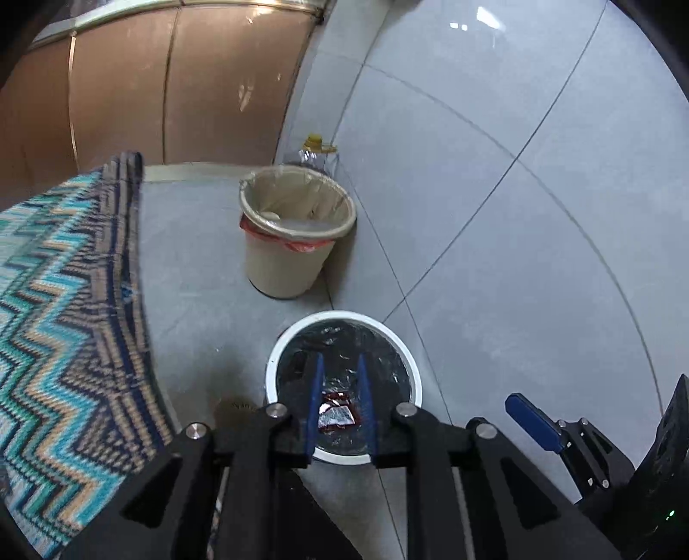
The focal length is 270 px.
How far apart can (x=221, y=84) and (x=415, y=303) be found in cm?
90.0

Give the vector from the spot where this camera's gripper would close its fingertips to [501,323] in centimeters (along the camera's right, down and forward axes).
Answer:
(19.8, 0.6, 15.0)

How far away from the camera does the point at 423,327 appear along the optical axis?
0.421 meters

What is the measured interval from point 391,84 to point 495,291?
0.494 m

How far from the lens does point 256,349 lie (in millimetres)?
627

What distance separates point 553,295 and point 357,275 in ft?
1.514

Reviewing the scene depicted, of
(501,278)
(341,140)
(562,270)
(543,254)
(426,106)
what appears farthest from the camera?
(341,140)

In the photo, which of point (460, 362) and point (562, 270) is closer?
point (562, 270)

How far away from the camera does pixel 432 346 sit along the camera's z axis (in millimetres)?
402

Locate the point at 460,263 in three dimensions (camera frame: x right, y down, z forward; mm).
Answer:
(168, -37, 344)

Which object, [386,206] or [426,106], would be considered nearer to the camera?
[426,106]

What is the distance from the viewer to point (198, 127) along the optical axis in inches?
28.32

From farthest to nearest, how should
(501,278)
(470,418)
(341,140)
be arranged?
(341,140)
(470,418)
(501,278)

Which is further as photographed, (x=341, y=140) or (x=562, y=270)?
(x=341, y=140)

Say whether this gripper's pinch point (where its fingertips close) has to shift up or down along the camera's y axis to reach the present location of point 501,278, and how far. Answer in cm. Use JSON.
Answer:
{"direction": "up", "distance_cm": 4.8}

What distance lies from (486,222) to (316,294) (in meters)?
0.567

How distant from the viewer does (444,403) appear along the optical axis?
1.211 feet

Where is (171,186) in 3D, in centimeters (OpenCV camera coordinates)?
(-68.4, -41.6, 84.6)

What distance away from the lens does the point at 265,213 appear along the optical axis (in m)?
0.693

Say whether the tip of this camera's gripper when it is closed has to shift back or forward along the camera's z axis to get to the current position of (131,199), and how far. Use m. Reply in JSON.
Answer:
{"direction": "forward", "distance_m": 0.043}

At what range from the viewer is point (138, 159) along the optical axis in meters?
0.189

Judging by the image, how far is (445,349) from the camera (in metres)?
0.374

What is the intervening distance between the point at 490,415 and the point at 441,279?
0.213m

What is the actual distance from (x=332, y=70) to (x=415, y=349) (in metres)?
0.746

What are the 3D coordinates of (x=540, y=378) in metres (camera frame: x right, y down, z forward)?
(0.225, 0.100, 0.224)

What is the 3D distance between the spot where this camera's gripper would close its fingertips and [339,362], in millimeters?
395

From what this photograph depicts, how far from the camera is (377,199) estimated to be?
54.1cm
